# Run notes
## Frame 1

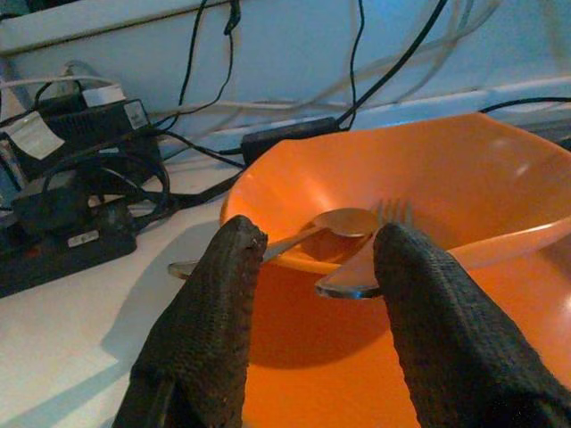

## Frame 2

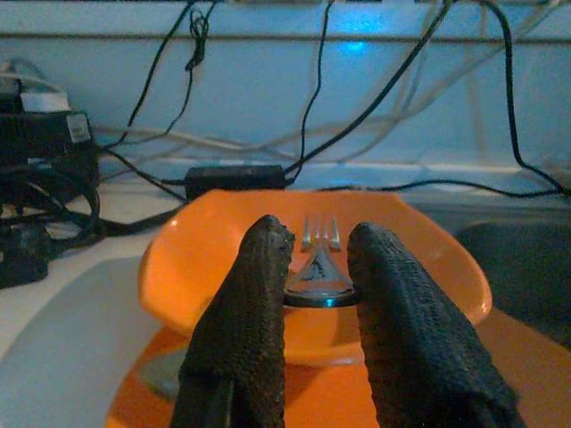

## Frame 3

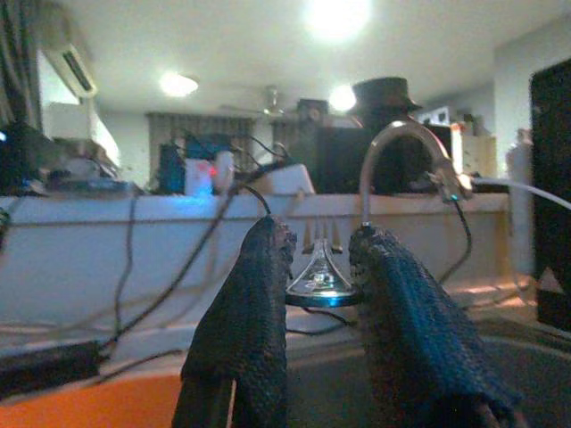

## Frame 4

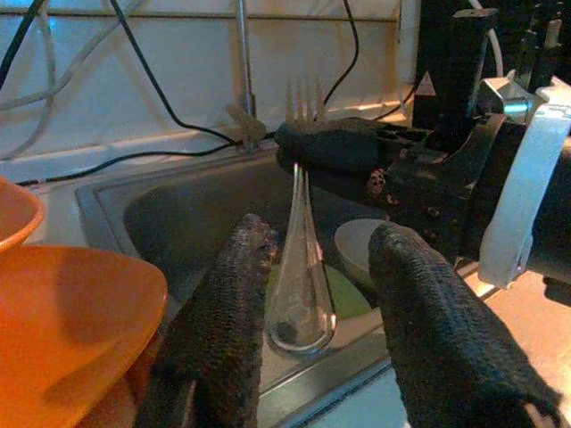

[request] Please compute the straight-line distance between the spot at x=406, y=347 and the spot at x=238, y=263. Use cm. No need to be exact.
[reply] 4 cm
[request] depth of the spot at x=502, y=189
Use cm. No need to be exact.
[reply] 11 cm
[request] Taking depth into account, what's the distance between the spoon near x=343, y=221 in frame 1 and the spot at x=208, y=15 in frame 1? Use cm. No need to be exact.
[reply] 37 cm
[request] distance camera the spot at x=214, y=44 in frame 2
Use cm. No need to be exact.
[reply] 47 cm
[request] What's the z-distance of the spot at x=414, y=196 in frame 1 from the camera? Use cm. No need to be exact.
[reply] 27 cm
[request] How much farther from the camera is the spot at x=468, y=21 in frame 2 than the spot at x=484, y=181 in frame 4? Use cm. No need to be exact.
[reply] 30 cm
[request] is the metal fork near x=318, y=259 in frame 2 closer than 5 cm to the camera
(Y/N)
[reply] N
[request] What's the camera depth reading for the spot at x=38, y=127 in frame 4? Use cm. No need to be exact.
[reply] 47 cm
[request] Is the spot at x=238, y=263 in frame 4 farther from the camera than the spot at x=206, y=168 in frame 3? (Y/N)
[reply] N
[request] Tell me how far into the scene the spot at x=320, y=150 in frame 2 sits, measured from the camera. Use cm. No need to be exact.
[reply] 45 cm
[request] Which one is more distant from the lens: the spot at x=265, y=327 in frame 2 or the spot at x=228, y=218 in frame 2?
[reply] the spot at x=228, y=218 in frame 2
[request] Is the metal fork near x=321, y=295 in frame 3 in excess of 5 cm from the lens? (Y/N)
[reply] Y
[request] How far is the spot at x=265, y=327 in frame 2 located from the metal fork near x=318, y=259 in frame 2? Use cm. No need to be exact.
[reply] 6 cm
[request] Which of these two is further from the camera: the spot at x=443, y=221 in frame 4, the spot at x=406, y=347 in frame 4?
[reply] the spot at x=443, y=221 in frame 4
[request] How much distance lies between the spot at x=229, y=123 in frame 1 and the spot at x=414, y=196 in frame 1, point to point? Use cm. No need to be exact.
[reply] 34 cm
